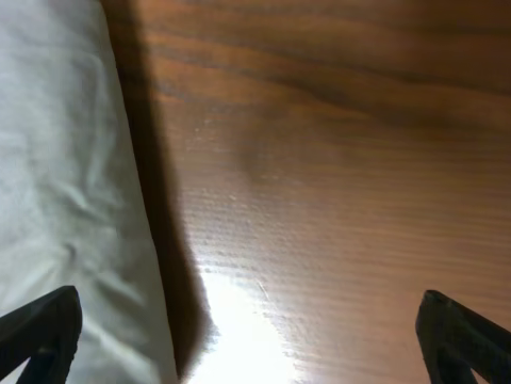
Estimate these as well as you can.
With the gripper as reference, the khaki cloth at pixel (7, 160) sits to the left.
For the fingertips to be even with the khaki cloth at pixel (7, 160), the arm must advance 11 centimeters.
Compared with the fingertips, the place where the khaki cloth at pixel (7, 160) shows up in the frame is higher.
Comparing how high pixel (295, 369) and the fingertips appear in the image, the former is lower.
